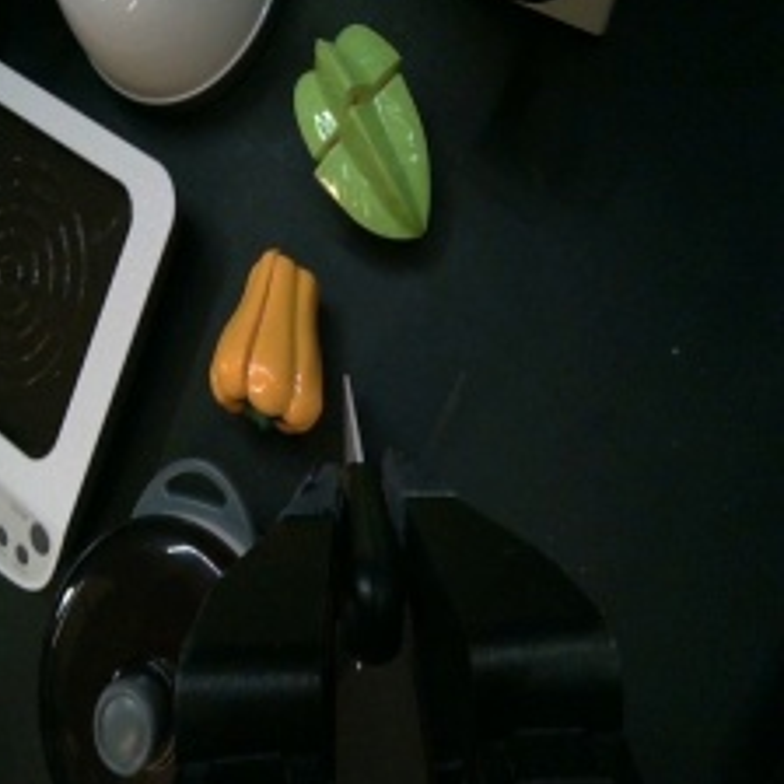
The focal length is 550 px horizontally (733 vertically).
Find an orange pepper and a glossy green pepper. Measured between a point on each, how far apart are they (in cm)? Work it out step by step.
Orange pepper: at (274, 341), depth ≈ 23.1 cm
Glossy green pepper: at (369, 134), depth ≈ 22.5 cm
Gap across the image ≈ 7.4 cm
Depth gap = 23.1 − 22.5 = 0.6 cm
Total distance = √(gap across the image² + depth gap²) = √(7.4² + 0.6²) = 7.4 cm
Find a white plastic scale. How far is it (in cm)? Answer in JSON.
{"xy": [29, 243], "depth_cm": 27.3}
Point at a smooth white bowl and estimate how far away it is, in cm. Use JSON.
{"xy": [162, 19], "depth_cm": 25.2}
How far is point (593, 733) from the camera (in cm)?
7.1
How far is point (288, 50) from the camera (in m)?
0.280
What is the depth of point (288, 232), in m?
0.274
